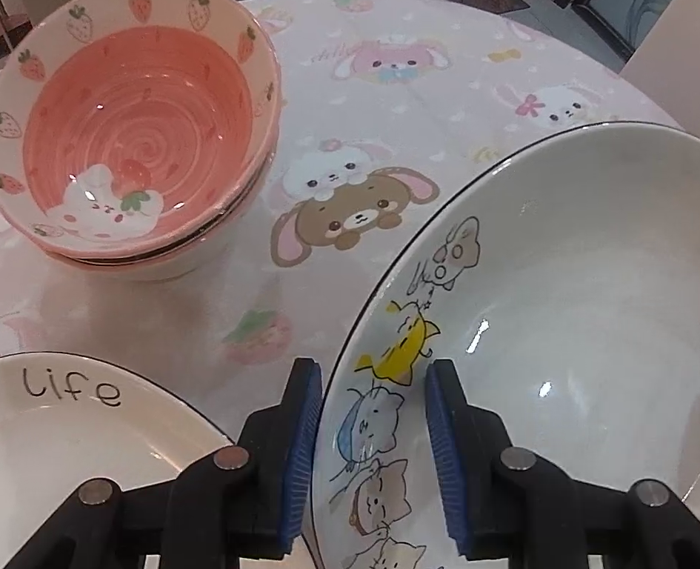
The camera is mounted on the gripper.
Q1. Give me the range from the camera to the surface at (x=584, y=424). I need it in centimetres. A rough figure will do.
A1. About 14 centimetres from the camera.

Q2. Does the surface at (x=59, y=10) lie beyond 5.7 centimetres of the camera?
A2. Yes

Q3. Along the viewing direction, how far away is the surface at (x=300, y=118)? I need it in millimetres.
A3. 260 millimetres from the camera.

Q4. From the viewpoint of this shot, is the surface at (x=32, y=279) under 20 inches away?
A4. Yes

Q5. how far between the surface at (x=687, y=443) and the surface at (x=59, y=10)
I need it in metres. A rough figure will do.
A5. Estimated: 0.32 metres.

